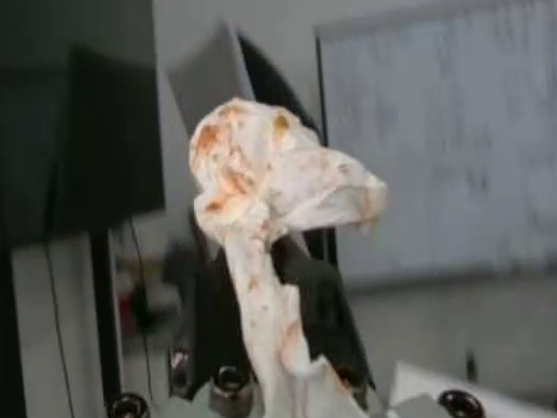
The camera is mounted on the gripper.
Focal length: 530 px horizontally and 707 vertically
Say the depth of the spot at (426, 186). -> 2.72 meters
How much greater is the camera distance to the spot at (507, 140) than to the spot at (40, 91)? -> 1.81 meters
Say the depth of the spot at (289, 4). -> 2.73 meters
